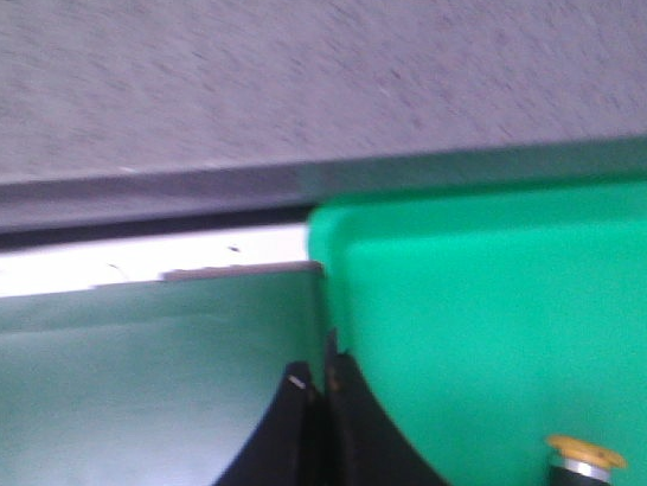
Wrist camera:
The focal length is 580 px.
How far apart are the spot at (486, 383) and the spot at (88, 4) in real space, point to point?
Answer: 12.0 inches
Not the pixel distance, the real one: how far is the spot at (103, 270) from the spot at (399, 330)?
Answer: 7.0 inches
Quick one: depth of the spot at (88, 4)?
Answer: 12.4 inches
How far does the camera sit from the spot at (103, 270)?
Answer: 13.4 inches
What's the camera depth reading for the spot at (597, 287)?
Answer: 14.1 inches
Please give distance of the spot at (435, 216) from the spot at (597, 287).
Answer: 4.2 inches
